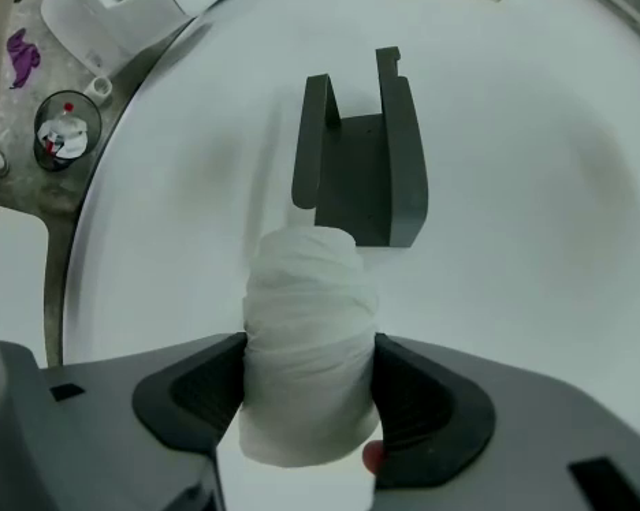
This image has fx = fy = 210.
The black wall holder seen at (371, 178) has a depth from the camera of 197 millimeters.
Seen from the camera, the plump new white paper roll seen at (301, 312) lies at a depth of 80 millimeters.
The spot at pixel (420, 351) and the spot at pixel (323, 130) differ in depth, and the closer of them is the spot at pixel (420, 351).
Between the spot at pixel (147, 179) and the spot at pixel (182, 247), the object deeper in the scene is the spot at pixel (147, 179).
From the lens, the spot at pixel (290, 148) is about 242 millimeters away.
